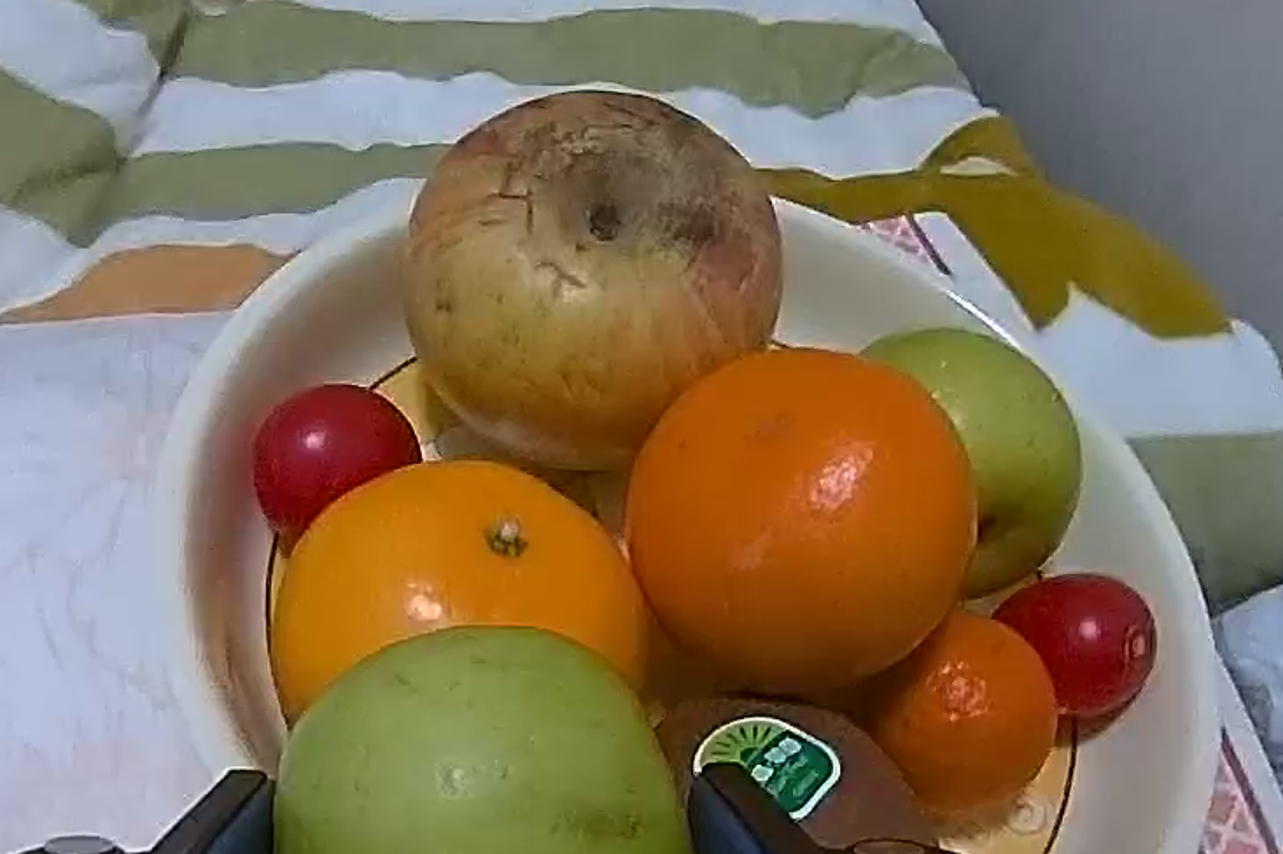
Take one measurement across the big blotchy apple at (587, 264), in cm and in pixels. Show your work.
True size ≈ 7.2 cm
Opposite edges: (438, 396), (727, 142)
Apparent size = √((727 - 438)² + (396 - 142)²) = 385 px
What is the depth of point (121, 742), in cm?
21.9
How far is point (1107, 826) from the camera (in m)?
0.218
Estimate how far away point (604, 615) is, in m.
0.195
